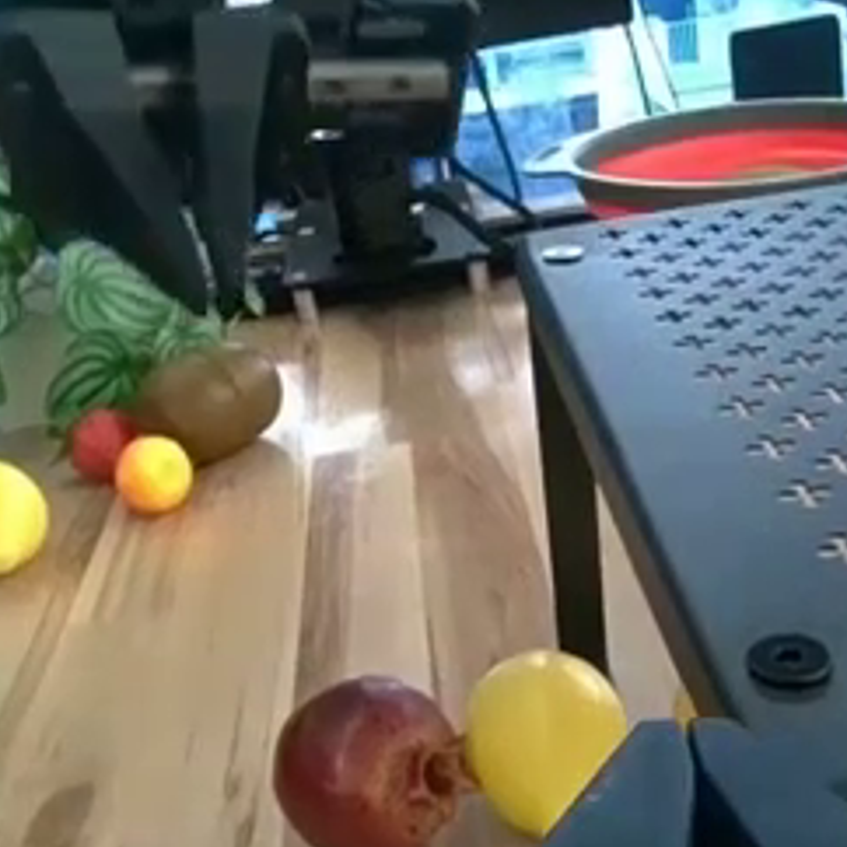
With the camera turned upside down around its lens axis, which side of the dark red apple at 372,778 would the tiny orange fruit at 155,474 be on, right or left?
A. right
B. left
A. right
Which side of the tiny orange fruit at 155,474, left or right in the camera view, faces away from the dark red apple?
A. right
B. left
B. left
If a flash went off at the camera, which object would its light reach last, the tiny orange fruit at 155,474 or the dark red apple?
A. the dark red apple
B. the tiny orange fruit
B. the tiny orange fruit
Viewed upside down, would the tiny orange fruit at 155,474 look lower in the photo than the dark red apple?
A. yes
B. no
A. yes
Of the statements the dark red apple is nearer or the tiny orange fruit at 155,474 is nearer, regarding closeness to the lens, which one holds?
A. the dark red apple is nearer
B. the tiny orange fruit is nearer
A. the dark red apple is nearer
